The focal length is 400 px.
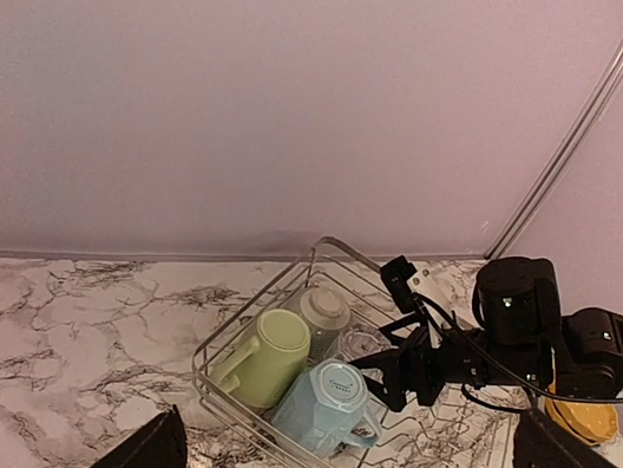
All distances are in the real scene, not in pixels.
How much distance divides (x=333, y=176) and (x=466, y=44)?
0.988 ft

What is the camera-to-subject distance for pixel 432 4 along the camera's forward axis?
1.554ft

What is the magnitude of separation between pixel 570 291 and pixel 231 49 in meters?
0.852

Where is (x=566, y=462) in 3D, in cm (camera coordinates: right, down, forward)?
(5.1, 4.7, 6.0)

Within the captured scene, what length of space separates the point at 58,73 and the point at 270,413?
0.476 metres

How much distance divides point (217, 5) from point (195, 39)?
48 mm

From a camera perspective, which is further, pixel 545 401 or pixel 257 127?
pixel 545 401

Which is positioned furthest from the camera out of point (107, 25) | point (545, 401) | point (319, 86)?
point (545, 401)

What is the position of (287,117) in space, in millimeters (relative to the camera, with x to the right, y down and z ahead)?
(-34, -159, 531)

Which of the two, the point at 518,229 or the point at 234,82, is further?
the point at 518,229

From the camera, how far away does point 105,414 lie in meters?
0.379

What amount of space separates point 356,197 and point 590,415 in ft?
1.940

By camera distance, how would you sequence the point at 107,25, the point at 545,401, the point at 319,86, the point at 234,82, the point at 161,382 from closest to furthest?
1. the point at 107,25
2. the point at 161,382
3. the point at 234,82
4. the point at 319,86
5. the point at 545,401

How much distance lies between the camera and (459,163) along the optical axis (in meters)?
0.710

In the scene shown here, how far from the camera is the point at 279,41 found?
0.454 m

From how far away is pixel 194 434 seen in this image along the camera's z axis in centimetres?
40.1

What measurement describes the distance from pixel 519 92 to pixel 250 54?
0.498m

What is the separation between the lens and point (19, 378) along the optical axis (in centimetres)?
36.1

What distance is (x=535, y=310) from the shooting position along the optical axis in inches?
11.38

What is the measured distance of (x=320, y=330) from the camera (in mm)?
503

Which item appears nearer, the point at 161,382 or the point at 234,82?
the point at 161,382

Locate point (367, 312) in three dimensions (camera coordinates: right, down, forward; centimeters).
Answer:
(9.3, 13.1, 65.3)

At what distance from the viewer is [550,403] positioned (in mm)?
548
